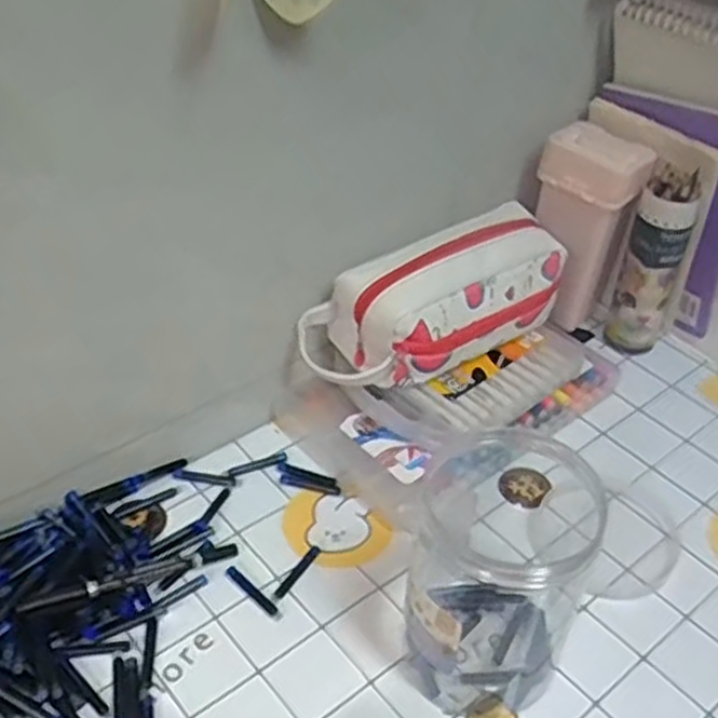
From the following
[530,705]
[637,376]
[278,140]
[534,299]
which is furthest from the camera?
[637,376]

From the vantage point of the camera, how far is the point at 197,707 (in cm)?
49.2

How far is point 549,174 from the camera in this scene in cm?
71.6

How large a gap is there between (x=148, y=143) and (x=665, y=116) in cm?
44.1

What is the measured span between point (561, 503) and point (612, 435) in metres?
0.109

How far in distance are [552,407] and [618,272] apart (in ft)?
0.513

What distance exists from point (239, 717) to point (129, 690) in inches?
2.70

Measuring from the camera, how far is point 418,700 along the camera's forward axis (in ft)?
1.639

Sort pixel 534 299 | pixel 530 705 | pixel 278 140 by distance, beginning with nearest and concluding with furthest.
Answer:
pixel 530 705, pixel 278 140, pixel 534 299

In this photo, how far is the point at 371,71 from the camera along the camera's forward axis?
1.869ft

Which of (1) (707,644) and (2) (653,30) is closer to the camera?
(1) (707,644)

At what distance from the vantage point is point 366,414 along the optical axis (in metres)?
0.645

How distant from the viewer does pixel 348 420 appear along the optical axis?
64.8 cm

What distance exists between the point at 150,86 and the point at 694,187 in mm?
443

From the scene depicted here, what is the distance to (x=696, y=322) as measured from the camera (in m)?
0.778

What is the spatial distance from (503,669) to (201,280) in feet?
1.103

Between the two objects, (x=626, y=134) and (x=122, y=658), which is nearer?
(x=122, y=658)

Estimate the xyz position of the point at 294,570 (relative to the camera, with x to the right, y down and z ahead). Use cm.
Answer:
(-4.4, 14.5, 56.8)

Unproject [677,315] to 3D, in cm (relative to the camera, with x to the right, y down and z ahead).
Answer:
(30.4, -4.1, 78.5)

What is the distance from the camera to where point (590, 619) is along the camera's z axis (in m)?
0.548

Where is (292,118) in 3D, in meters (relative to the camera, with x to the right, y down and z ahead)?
(-0.043, -0.156, 0.545)

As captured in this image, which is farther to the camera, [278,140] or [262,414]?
[262,414]

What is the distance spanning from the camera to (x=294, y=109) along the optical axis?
0.542m
